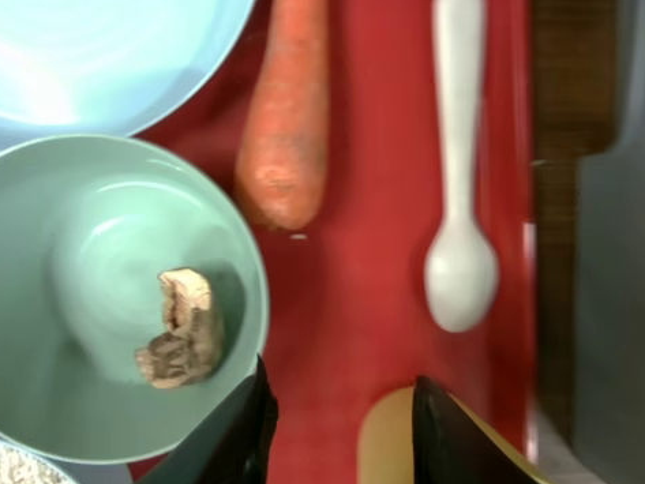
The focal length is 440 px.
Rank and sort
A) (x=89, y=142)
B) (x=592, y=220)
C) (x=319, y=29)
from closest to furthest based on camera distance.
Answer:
1. (x=89, y=142)
2. (x=319, y=29)
3. (x=592, y=220)

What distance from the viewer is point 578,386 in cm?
21.8

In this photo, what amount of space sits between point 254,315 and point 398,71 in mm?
124

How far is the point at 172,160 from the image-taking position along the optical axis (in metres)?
0.153

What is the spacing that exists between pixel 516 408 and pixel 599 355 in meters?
0.047

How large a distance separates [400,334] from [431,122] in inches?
3.99

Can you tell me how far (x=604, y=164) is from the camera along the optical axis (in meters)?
0.190

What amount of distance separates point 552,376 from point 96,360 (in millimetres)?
222

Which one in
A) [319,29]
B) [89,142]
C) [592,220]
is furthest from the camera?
[592,220]

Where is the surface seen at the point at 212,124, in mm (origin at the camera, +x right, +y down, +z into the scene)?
(-49, -52, 198)

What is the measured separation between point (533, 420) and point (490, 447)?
0.565 ft

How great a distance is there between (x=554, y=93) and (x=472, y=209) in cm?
6.7

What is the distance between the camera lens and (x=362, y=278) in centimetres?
20.9

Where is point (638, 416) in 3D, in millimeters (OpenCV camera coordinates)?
(135, 74, 180)

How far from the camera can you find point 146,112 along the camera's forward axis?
0.616 ft

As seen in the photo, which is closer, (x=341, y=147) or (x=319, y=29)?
(x=319, y=29)

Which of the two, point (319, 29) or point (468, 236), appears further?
point (468, 236)

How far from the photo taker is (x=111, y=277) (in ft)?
0.664

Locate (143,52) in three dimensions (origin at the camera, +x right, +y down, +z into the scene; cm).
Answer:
(-7.6, -8.0, 19.0)

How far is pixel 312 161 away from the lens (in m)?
0.172

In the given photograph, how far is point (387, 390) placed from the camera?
0.216 m

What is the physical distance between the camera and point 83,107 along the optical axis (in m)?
0.192

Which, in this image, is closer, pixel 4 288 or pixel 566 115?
pixel 4 288
